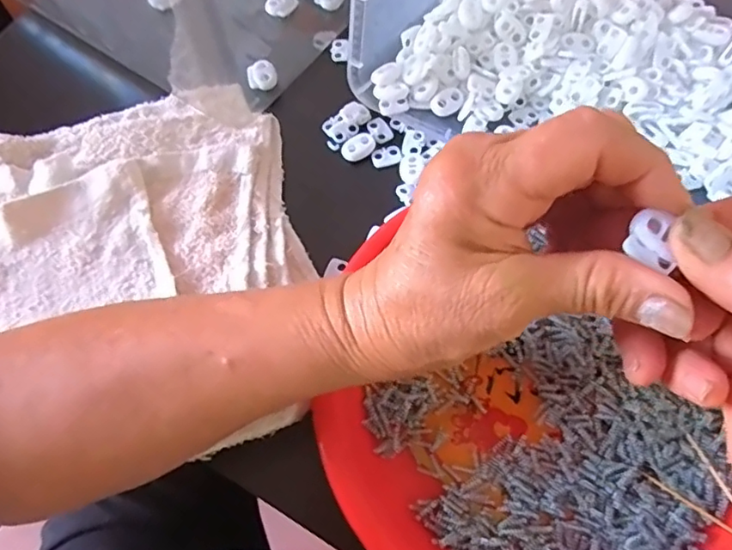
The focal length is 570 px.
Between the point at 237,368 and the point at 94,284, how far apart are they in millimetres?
131

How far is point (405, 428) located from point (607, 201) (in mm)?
147

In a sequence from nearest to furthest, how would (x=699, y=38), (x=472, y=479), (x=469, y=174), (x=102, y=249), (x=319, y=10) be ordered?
(x=469, y=174)
(x=472, y=479)
(x=102, y=249)
(x=699, y=38)
(x=319, y=10)

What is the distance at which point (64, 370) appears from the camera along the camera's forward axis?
0.770ft

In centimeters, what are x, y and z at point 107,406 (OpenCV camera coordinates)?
(-10.4, 5.3, 22.8)

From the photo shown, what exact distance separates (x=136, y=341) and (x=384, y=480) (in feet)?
0.43

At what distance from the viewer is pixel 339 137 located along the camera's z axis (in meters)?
0.36

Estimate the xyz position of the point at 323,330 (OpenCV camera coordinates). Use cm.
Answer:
(-1.7, 2.2, 22.2)

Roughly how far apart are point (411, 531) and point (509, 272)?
14.5 cm

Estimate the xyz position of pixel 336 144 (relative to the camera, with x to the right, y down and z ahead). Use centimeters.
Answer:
(-1.9, -8.3, 36.2)

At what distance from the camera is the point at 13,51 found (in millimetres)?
407

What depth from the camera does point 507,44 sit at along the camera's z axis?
0.36 metres

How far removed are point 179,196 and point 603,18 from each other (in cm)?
28.2

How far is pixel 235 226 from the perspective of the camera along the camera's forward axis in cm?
32.4

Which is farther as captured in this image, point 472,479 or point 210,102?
point 210,102

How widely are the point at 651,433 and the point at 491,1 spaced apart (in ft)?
0.89

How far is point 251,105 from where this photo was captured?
0.37 m

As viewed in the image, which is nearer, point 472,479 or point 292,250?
point 472,479

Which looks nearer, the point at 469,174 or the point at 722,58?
the point at 469,174

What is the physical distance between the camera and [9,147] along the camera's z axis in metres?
0.33

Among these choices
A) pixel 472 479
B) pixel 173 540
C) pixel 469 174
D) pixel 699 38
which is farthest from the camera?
pixel 173 540

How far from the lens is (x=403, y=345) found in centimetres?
21.0

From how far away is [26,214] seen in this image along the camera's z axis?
31.4cm
